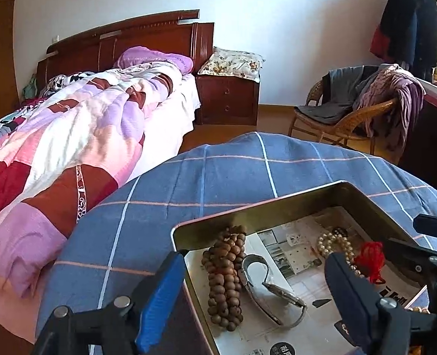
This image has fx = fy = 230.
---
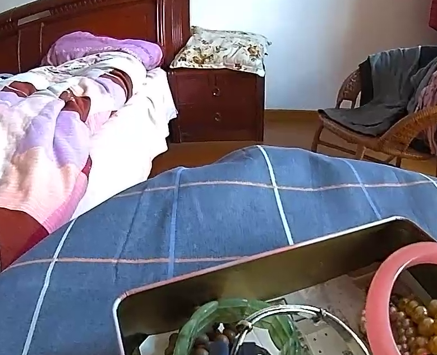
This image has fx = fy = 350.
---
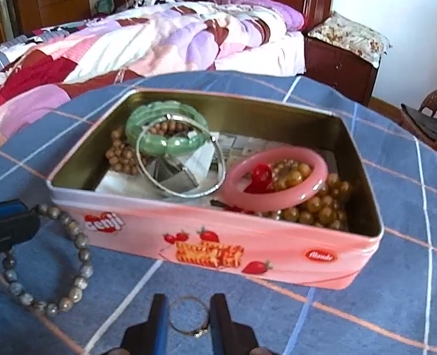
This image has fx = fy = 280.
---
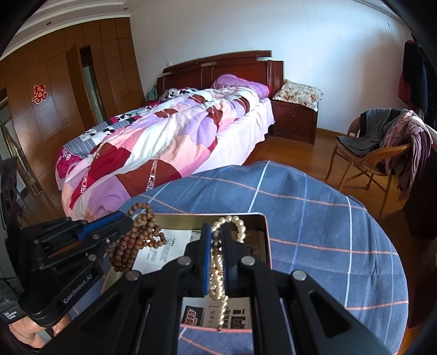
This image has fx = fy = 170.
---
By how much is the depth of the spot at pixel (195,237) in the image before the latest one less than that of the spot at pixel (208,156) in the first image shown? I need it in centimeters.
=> 19.2 centimetres
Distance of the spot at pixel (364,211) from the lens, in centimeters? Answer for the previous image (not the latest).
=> 15.6 centimetres
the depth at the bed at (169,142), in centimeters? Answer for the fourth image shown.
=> 68.5 centimetres
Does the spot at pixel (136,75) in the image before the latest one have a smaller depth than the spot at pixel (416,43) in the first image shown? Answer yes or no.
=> Yes
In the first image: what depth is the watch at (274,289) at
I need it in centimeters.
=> 15.9 centimetres
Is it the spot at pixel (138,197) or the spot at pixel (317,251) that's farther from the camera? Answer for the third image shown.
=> The spot at pixel (138,197)
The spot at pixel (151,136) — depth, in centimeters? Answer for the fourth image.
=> 70.7 centimetres
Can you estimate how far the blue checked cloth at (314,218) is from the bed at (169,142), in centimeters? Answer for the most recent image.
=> 62.2 centimetres
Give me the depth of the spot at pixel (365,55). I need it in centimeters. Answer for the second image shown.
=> 213.8 centimetres
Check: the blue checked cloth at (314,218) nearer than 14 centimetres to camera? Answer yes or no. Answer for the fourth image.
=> No
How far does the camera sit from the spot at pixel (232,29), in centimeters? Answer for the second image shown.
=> 208.7 centimetres
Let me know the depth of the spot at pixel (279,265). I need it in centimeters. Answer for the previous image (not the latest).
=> 14.4 centimetres
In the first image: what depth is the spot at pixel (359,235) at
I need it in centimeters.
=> 21.2 centimetres
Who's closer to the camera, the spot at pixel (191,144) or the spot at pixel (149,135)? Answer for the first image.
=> The spot at pixel (149,135)
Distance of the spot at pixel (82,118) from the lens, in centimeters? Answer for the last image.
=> 196.1 centimetres
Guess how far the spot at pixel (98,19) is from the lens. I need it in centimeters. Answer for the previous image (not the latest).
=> 173.8 centimetres
